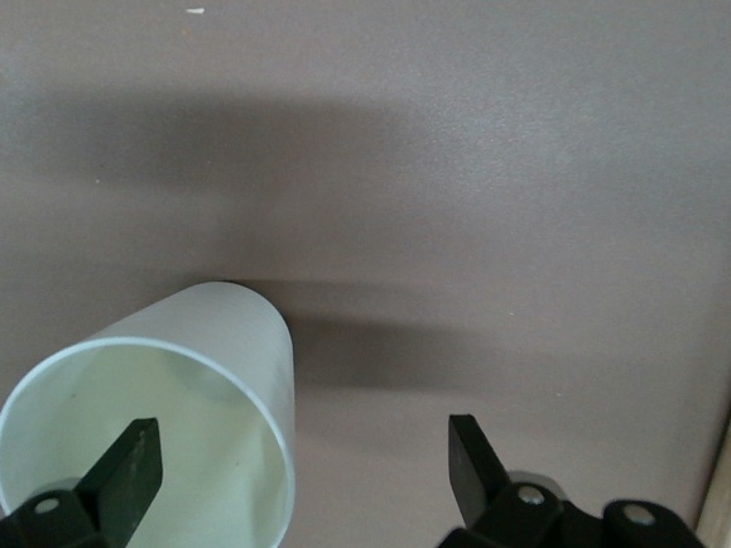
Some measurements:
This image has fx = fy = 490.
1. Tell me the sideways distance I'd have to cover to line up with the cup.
left 69 mm
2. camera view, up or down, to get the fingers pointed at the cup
up
